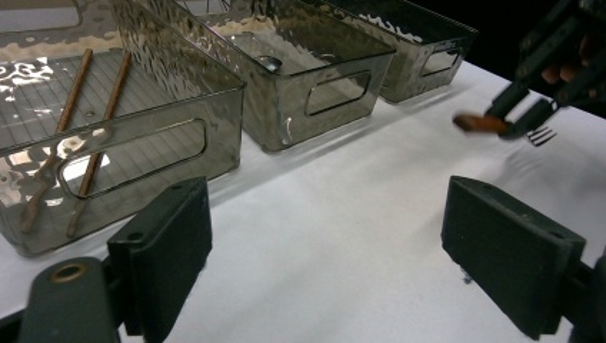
How far away from the viewer does the point at (370, 62) sit? (in mm) No need to be exact. Leave out the unit.
Answer:
290
Do you think the point at (498, 172) or the point at (83, 197) is closer to the camera?
Answer:
point at (83, 197)
need distance the point at (183, 129) to the point at (402, 107)
(in mm) No need to be exact. Leave out the unit.
Answer:
259
